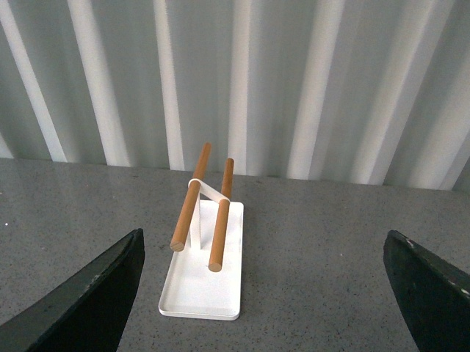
Q1. Which way, and how far, should the hand shift sideways to be centered on the white tray located at column 202, row 290?
A1. Roughly 0.053 m left for the white tray located at column 202, row 290.

Q2. Up or down, and how much, to bring the fingers in line with the white tray located at column 202, row 290 in the wrist camera picture?
A2. Jog 0.266 m down.

Q3. How far ahead along the tool axis is the white tray located at column 202, row 290 from the TCP?
A3. 0.198 m ahead.

